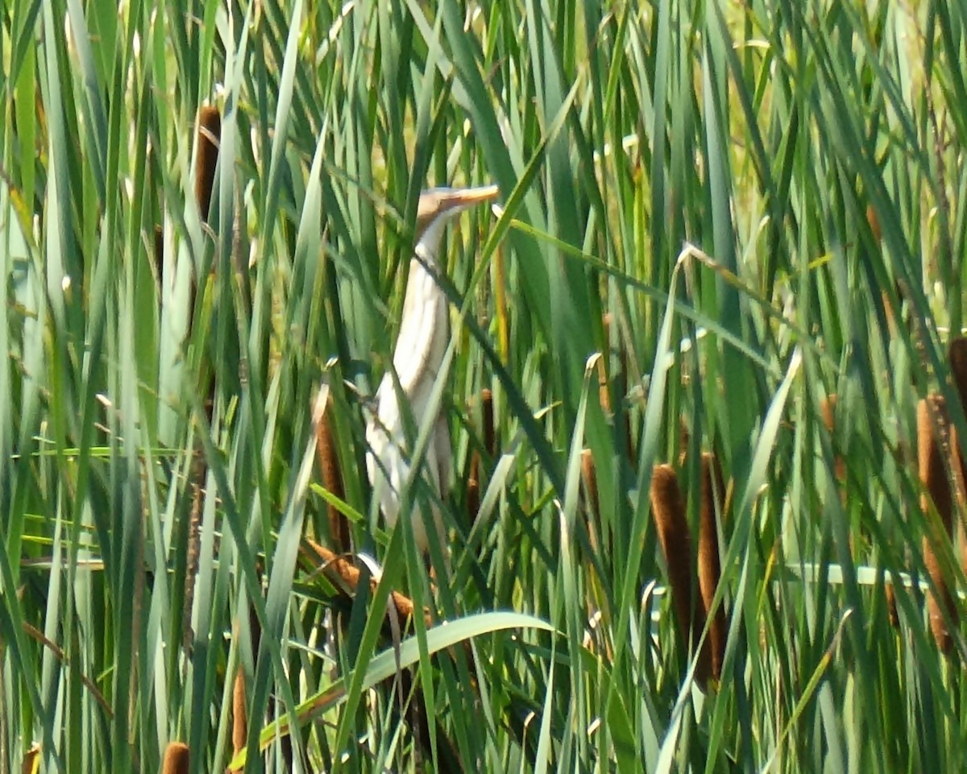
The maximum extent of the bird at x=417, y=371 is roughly 0.9 feet.
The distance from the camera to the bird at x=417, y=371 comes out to 5.6 feet.
